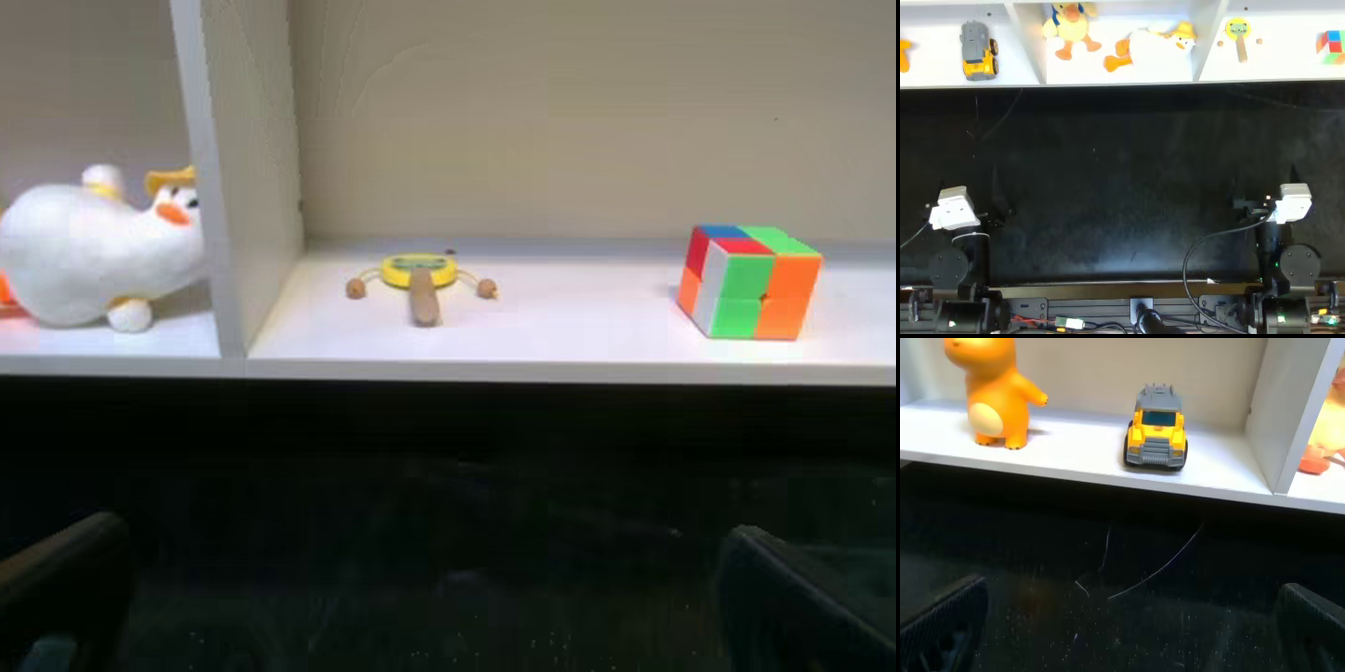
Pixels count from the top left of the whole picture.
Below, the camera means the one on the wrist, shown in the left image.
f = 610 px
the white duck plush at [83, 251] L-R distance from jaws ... Left by 18 centimetres.
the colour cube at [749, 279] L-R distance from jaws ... Right by 16 centimetres.
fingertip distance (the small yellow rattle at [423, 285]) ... 28 centimetres.
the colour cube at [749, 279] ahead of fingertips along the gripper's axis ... 22 centimetres.
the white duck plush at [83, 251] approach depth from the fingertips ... 22 centimetres.
